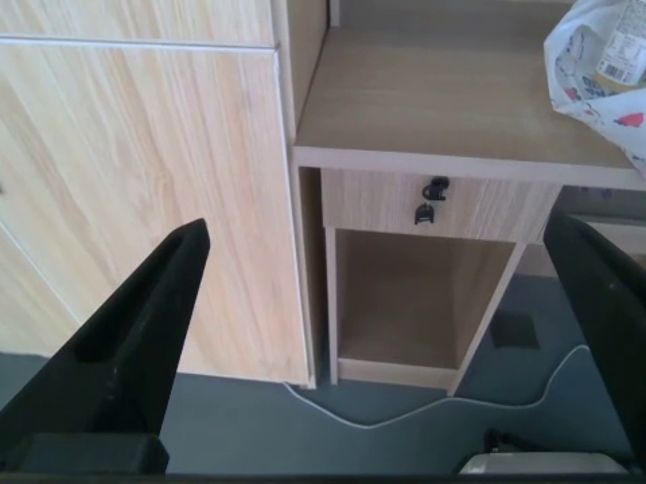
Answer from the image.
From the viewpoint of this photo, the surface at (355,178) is 22in away.
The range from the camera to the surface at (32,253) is 28in.
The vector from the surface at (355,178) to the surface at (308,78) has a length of 6in.
